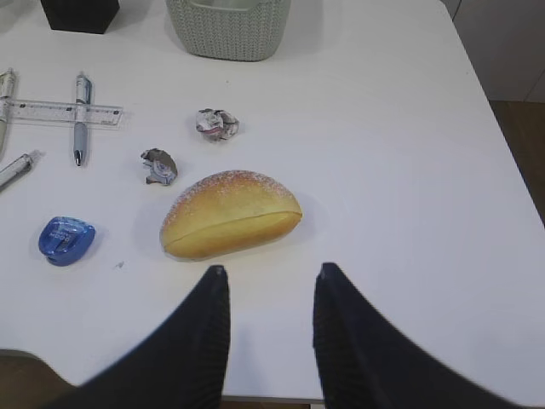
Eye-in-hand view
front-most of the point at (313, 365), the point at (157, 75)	point at (313, 365)
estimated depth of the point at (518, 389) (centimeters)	31.5
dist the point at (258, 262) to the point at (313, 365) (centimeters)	9.5
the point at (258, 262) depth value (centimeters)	36.7
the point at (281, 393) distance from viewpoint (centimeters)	30.5
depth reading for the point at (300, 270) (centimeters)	36.5
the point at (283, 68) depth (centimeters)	53.7
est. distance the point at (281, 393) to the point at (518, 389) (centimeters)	17.8
